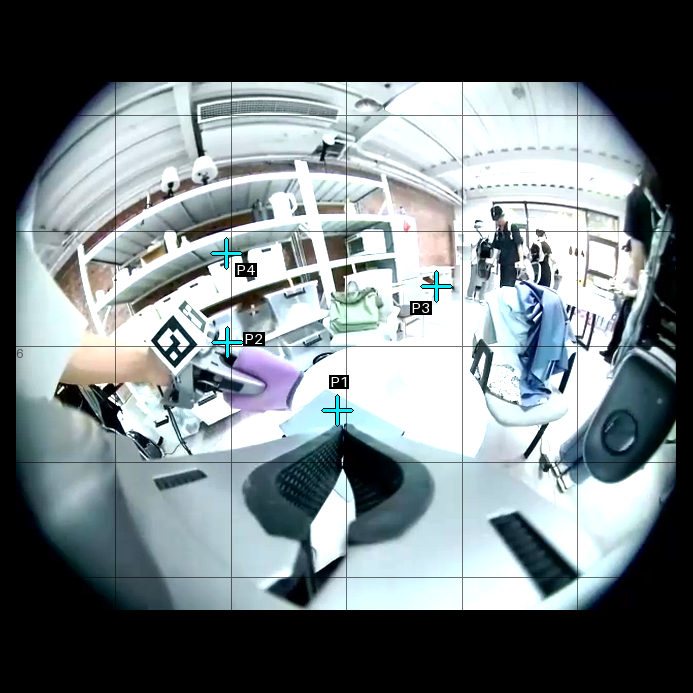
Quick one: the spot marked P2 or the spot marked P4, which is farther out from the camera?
the spot marked P4

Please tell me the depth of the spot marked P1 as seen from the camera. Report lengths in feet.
1.1 ft

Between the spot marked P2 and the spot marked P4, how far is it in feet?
3.3 ft

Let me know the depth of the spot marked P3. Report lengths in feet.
7.2 ft

